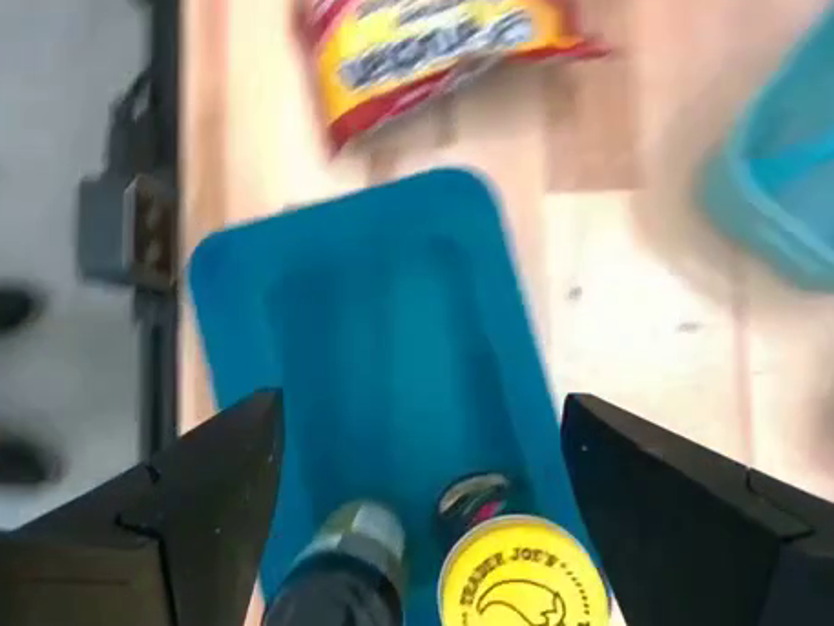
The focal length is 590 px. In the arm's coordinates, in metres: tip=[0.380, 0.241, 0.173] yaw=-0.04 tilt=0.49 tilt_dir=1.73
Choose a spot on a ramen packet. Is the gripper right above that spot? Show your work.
Ramen packet: at (400, 39)
Going straight down, the gripper lands at: (432, 397)
Gap right in the picture ~ -0.012 m
Gap up in the picture ~ 0.153 m
Picture right, in the arm's axes = (cos(yaw), sin(yaw)) = (cos(-0.04), sin(-0.04)) = (0.999, -0.040)
Picture up, in the arm's axes = (-sin(yaw), cos(yaw)) = (0.040, 0.999)
Move = gap right * picture right + gap up * picture up = -0.012 * (0.999, -0.040) + 0.153 * (0.040, 0.999) = (-0.006, 0.153) m
Goal = tip + move = (0.380, 0.241) + (-0.006, 0.153) = (0.374, 0.394) m
Distance to move = sqrt((-0.006)**2 + 0.153**2) = 0.153 m
Lined up (within 0.02 m)? 0.153 >= 0.02, so no
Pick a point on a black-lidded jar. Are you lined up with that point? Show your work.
Black-lidded jar: at (336, 603)
Going straight down, the gripper lands at: (432, 397)
Gap right in the picture ~ -0.030 m
Gap up in the picture ~ -0.062 m
Picture right, in the arm's axes = (cos(yaw), sin(yaw)) = (cos(-0.04), sin(-0.04)) = (0.999, -0.040)
Picture up, in the arm's axes = (-sin(yaw), cos(yaw)) = (0.040, 0.999)
Move = gap right * picture right + gap up * picture up = -0.030 * (0.999, -0.040) + (-0.062) * (0.040, 0.999) = (-0.032, -0.061) m
Goal = tip + move = (0.380, 0.241) + (-0.032, -0.061) = (0.348, 0.180) m
Distance to move = sqrt((-0.032)**2 + (-0.061)**2) = 0.069 m
Lined up (within 0.02 m)? 0.069 >= 0.02, so no
